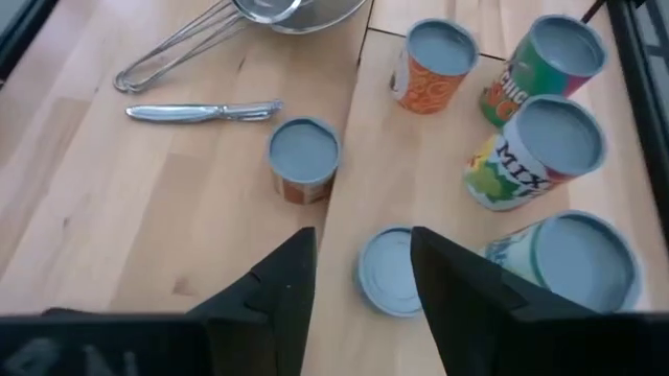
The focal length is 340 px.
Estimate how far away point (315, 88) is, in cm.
38.9
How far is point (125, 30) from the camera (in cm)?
39.5
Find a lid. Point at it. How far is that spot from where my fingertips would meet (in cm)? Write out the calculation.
Where the fingertips would meet: pixel (365, 246), depth: about 10.9 cm
Lid: pixel (384, 261), depth: about 25.0 cm
Forward = object depth - fingertip depth = 25.0 - 10.9 = 14.1 cm
Right of the fingertips: about 2.7 cm
Down from the fingertips: about 3.5 cm
Straight-line distance = sqrt(forward^2 + right^2 + down^2) = sqrt(14.1^2 + 2.7^2 + 3.5^2) = 14.8 cm
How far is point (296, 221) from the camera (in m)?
0.328
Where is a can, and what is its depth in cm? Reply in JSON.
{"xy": [558, 57], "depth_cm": 27.4}
